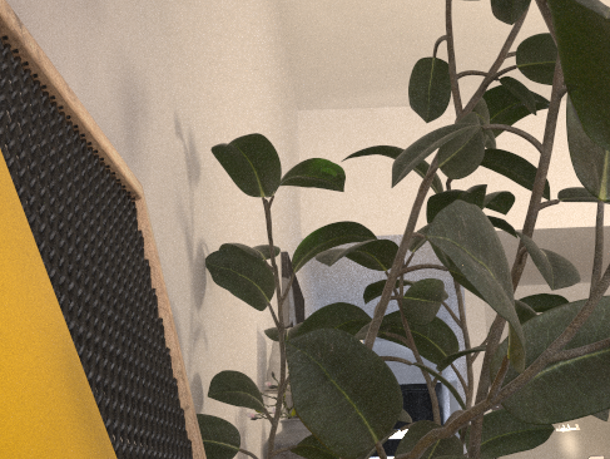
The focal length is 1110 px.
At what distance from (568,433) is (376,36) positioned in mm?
3258

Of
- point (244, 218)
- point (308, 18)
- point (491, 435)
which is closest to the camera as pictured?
point (491, 435)

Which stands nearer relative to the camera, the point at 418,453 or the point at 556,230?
the point at 418,453

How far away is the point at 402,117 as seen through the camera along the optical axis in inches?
272

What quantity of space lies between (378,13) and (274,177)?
10.7ft

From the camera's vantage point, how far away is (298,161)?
6.80m

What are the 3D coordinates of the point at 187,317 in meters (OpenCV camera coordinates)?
(-0.24, 0.18, 2.33)

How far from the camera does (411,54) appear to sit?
612 cm

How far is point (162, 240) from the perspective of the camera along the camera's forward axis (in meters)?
2.09

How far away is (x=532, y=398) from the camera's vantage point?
43.5 inches

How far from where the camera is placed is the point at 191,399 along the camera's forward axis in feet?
4.79

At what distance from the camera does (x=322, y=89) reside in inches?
260

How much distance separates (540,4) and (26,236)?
89cm

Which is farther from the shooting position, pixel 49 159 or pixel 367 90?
pixel 367 90

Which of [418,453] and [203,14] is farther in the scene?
[203,14]

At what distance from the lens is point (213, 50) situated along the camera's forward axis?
2.96 meters

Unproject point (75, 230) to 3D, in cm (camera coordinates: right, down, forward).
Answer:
(-22, 0, 111)

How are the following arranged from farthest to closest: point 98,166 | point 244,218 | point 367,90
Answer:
point 367,90 > point 244,218 > point 98,166

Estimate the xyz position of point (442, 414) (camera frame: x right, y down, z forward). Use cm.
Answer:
(139, 186, 1107)

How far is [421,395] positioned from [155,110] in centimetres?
942

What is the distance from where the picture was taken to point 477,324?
7816 millimetres

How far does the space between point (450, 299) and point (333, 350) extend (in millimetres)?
7939

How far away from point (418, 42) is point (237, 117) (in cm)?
270
